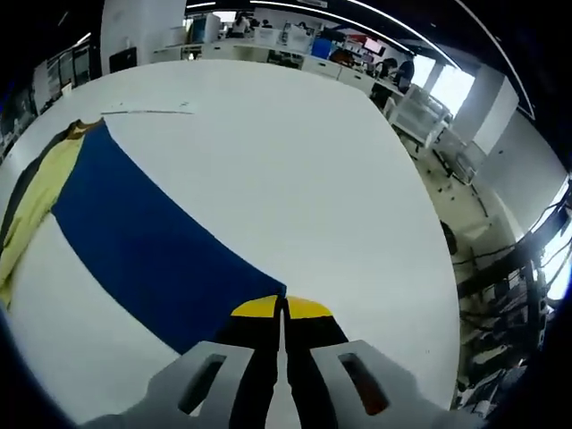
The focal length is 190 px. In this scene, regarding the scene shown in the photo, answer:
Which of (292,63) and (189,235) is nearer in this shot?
(189,235)

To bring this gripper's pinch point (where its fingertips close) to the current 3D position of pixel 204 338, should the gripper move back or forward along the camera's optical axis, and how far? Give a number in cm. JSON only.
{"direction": "back", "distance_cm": 2.5}

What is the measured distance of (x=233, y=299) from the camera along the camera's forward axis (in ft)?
0.409

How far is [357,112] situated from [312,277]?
46.4 cm

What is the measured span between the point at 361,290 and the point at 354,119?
38.4 cm

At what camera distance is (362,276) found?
0.154 m

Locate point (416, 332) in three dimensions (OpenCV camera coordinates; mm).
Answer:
(134, 116, 125)

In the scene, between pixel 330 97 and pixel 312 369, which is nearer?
pixel 312 369

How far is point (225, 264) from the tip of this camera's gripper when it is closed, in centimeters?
5.8

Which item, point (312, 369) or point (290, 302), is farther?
point (290, 302)

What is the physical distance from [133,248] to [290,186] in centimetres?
17.0

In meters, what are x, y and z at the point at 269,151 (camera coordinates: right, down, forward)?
(-0.016, -0.082, 0.233)

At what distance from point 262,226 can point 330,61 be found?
2124 millimetres

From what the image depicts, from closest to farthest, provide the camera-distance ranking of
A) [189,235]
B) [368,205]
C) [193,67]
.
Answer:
1. [189,235]
2. [368,205]
3. [193,67]

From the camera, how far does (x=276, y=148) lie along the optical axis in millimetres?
239

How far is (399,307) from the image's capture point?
140mm

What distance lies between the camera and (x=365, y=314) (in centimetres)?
13.3

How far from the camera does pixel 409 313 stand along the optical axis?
0.449 ft

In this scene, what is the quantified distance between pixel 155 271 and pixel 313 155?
0.229 metres

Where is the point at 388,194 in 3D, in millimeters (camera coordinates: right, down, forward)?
(149, -29, 233)

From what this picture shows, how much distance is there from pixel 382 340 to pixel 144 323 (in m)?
0.193

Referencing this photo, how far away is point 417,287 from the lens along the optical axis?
15.5 cm

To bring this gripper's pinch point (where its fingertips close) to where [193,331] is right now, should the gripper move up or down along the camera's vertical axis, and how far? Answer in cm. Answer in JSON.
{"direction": "down", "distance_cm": 2.6}

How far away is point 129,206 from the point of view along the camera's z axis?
0.146m

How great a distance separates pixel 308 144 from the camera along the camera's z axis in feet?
0.858

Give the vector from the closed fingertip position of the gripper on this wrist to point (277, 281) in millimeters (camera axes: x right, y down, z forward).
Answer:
(-15, -5, 10)

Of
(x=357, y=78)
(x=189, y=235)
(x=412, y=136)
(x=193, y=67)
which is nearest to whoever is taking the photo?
(x=189, y=235)
